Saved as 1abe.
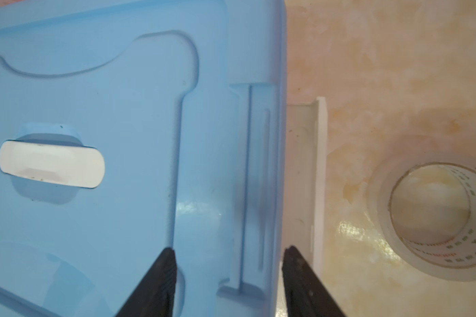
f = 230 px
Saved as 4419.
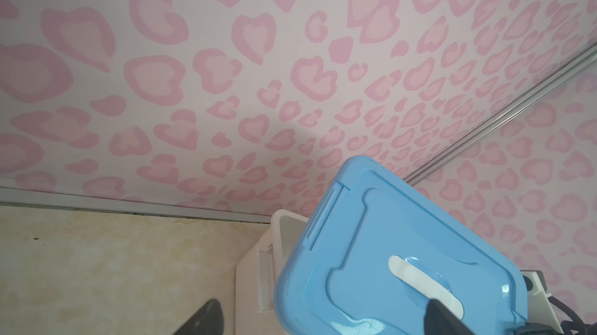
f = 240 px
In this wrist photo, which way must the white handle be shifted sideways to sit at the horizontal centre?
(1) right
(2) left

(2) left

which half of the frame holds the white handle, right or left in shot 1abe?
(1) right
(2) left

(2) left

